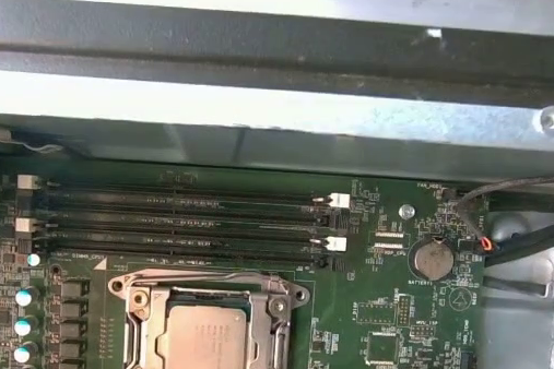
Judged by actual dimensions rather than image size, the smaller of the coin battery and the cpu is the coin battery.
In the image, the cpu is, relative to the coin battery, on the left.
Vertical direction of the cpu from the coin battery in the frame: down
